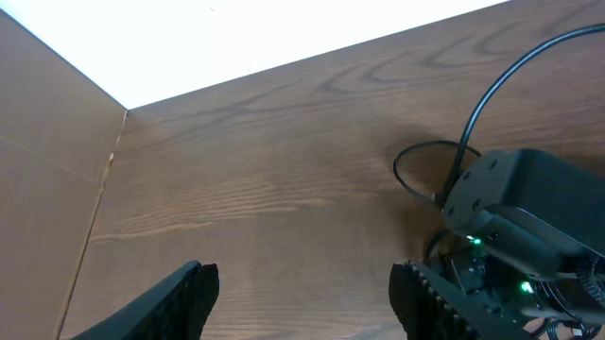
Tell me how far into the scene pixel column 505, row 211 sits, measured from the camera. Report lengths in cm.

about 15.5 cm

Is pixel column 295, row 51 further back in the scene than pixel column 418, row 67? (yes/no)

yes

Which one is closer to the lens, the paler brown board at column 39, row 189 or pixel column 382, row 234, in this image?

pixel column 382, row 234

